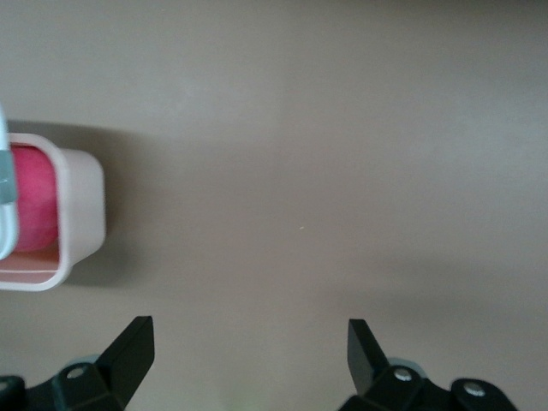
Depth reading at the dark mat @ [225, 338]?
Dark mat not visible
Is the surface at [361, 336] in front of the box @ [80, 205], as seen from the camera?
Yes
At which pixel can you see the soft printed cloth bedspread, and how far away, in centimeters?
No soft printed cloth bedspread in view
Which has the larger distance to the camera, the bright-pink toy @ [34, 197] or the surface at [220, 293]?
The surface at [220, 293]
